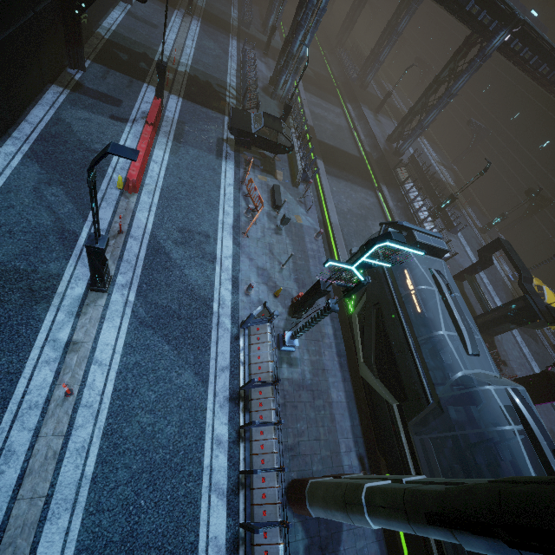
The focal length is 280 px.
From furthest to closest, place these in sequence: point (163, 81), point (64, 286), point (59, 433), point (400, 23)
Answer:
point (400, 23)
point (163, 81)
point (64, 286)
point (59, 433)

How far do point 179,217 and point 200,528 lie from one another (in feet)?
36.2

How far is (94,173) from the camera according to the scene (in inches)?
239

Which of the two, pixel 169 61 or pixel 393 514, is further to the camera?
pixel 169 61

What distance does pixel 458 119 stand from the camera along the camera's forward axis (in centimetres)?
3750

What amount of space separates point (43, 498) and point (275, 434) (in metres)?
5.84

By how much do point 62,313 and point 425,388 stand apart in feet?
38.4

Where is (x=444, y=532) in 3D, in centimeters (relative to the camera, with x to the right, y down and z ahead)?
(268, 409, 446)

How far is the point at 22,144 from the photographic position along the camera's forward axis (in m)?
11.2

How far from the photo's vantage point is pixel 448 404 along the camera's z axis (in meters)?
10.6

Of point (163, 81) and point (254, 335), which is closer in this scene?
point (254, 335)

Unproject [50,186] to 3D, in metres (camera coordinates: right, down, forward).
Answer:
(-8.78, -3.51, 10.74)

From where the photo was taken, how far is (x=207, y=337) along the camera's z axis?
10195 mm

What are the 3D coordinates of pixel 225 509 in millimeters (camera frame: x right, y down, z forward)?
(-1450, 6521, 7801)

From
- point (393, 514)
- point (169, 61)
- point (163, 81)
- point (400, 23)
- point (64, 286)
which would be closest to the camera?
point (393, 514)

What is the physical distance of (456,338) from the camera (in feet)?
33.7

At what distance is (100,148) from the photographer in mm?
12781

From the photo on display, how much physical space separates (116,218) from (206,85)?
47.9ft

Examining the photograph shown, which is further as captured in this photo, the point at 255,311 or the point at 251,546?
the point at 255,311

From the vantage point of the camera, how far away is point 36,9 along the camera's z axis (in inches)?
443

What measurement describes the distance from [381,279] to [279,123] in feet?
36.8

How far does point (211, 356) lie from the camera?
9.88 m

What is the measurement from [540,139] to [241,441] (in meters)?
39.5
